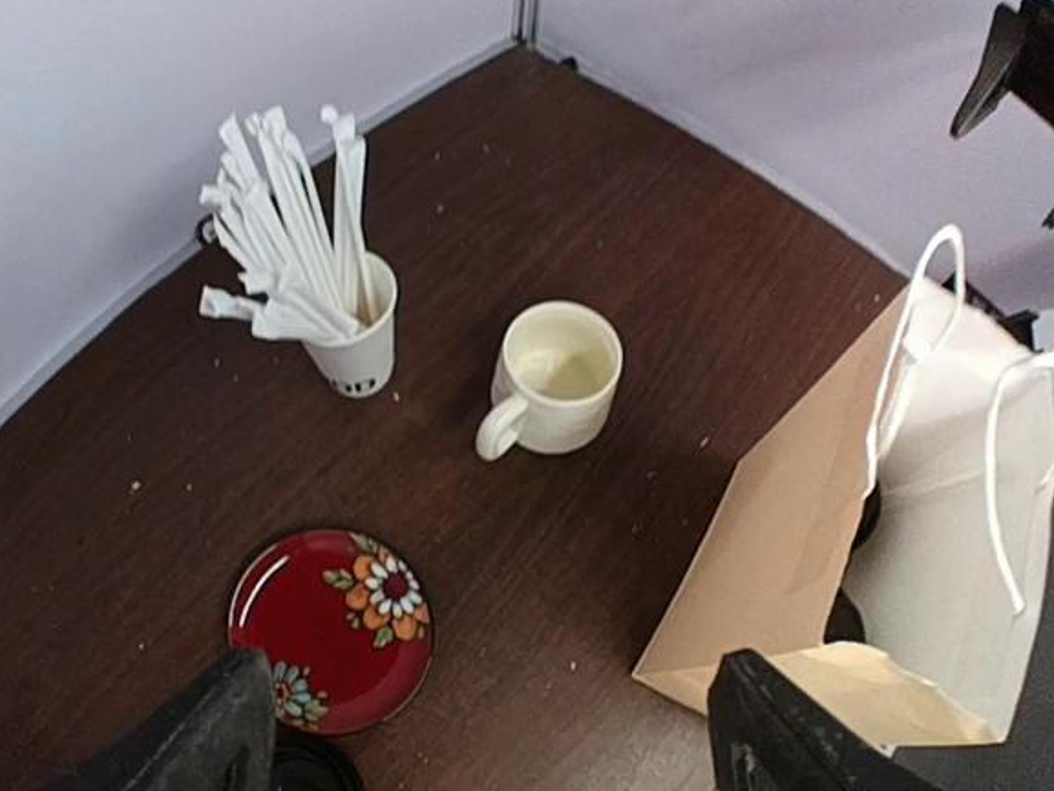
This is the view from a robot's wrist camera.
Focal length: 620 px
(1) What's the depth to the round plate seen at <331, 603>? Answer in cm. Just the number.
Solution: 43.5
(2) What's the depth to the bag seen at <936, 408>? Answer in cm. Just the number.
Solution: 32.0
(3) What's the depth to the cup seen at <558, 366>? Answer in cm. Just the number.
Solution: 51.9
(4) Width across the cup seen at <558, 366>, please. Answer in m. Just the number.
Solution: 0.089
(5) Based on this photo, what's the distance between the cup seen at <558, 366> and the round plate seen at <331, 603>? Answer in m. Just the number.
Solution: 0.267
